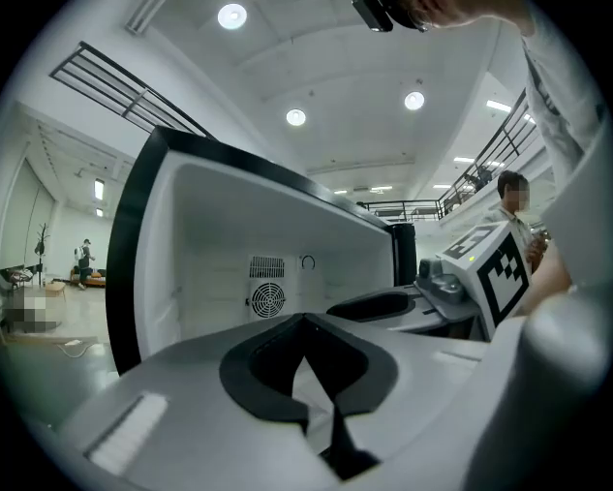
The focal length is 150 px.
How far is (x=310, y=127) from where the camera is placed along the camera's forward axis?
4.34 meters

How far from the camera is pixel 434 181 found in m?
5.48

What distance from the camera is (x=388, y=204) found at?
225.69 inches

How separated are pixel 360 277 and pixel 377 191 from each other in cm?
911.7

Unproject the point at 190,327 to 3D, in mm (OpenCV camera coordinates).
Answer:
(-221, 160, 213)

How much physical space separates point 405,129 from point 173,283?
21.994 feet

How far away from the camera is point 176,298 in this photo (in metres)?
0.15

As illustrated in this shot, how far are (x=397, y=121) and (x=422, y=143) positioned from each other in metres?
1.59

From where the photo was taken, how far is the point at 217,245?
10.55 inches

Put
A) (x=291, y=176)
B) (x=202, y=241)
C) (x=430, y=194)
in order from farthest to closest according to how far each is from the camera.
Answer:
(x=430, y=194)
(x=202, y=241)
(x=291, y=176)

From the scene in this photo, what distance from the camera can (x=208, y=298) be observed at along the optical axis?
0.25 meters

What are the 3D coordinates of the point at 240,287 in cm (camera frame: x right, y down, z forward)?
(-14.1, 9.0, 29.1)

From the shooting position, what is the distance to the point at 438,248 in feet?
15.49

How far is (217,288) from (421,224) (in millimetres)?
6281

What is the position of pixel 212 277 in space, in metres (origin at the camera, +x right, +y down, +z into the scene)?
(-0.186, 0.065, 0.257)

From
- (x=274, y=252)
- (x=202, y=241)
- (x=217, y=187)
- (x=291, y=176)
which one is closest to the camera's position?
(x=217, y=187)

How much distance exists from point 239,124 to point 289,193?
4969mm

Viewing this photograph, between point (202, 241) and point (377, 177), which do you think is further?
point (377, 177)

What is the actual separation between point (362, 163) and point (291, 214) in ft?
24.26

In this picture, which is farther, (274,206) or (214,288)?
(214,288)

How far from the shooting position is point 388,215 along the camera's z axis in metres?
5.70

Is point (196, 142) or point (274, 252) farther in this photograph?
point (274, 252)

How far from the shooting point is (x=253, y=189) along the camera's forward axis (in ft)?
0.41
